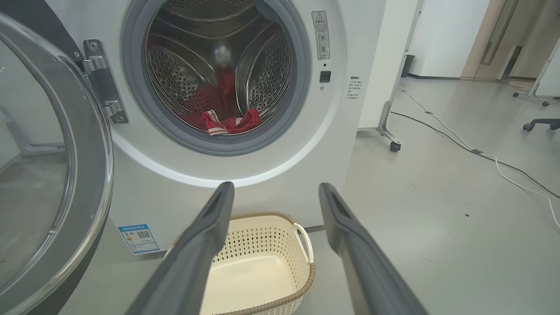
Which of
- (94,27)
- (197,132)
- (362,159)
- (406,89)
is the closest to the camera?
(94,27)

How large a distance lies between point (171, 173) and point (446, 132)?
1.655 metres

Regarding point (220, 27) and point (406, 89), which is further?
point (406, 89)

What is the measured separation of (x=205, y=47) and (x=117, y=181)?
1.518 feet

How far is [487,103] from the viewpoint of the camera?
2078 millimetres

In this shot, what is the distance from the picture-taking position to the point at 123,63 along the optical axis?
1.094 feet

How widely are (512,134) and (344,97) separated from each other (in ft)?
6.014

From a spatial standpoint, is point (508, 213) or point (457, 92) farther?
point (457, 92)

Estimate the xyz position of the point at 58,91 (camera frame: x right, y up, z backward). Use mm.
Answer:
(-236, 82, -216)

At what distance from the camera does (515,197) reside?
847 millimetres

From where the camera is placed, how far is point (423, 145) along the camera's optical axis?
1.217 metres

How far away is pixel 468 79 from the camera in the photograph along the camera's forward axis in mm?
3023

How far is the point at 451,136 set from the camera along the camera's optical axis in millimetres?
1338

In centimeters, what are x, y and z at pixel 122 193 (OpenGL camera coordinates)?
(-32.3, -5.2, -43.0)

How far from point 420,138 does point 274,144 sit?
121.1 cm

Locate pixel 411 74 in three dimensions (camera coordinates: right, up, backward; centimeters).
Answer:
(181.3, 129.6, -290.6)

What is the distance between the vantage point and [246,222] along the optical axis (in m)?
0.520

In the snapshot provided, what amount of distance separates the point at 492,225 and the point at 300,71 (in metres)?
0.854

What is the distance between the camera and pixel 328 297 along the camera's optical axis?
49.5cm

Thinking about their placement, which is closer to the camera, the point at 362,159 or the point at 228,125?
the point at 228,125

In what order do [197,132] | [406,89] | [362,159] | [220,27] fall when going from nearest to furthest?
1. [197,132]
2. [220,27]
3. [362,159]
4. [406,89]

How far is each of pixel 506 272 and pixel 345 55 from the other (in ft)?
2.406

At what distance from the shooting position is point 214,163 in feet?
1.521
